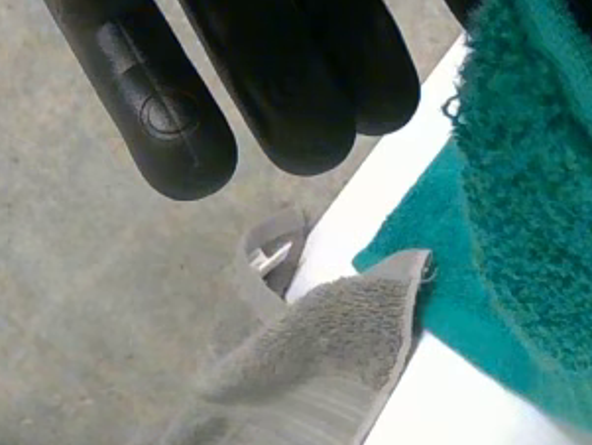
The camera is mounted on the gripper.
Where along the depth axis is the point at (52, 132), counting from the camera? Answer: ~618 mm
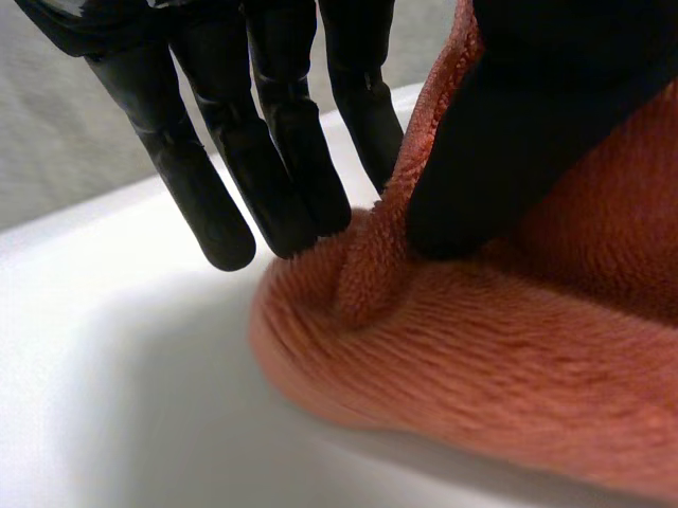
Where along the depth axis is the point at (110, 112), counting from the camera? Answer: ~497 mm
